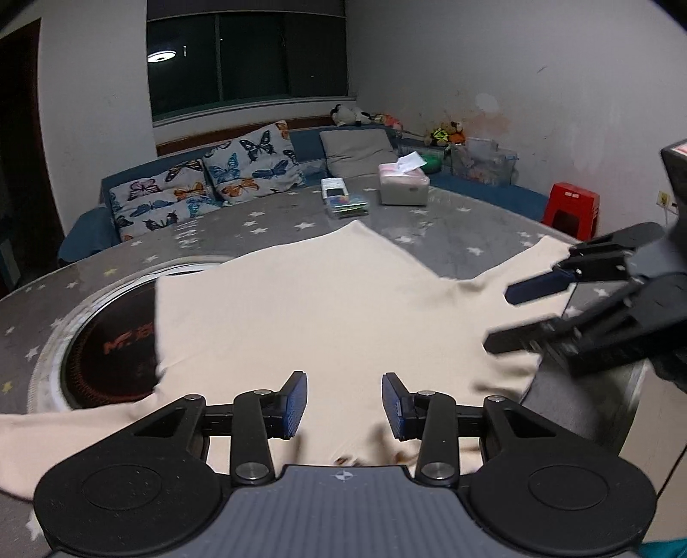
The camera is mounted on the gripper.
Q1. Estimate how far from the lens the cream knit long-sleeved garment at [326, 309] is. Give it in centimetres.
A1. The depth is 28.8 centimetres.

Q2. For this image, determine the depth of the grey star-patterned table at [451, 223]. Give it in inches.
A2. Maybe 18.6 inches.

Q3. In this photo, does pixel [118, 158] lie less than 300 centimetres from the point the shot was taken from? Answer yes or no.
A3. Yes.

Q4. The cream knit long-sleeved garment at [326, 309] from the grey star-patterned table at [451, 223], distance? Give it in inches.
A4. It comes to 11.4 inches.

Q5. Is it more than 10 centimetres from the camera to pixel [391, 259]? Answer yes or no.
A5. Yes.

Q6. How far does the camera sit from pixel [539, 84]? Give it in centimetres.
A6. About 142.7 centimetres from the camera.

